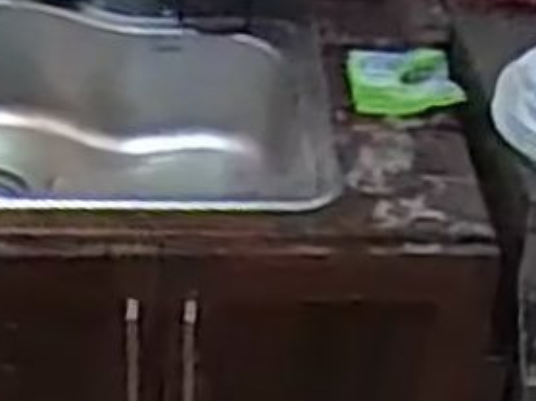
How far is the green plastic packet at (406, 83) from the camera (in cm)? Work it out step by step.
Endpoints: (349, 94), (465, 92)
Actual span ~ 12.7 cm
Span in pixels = sqrt((465 - 349)**2 + (94 - 92)**2) = 116 px
Focal length ~ 1370 px
Distance = focal length * actual span / span in pixels = 1370 * 12.7 / 116 = 150.0 cm
